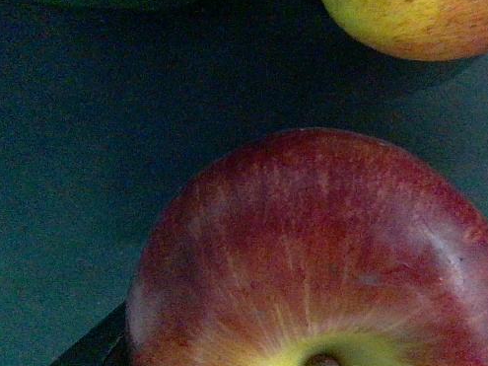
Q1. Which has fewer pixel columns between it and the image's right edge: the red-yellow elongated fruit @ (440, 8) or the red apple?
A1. The red-yellow elongated fruit

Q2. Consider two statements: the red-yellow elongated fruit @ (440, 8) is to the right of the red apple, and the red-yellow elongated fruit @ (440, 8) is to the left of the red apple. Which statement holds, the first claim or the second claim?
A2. The first claim

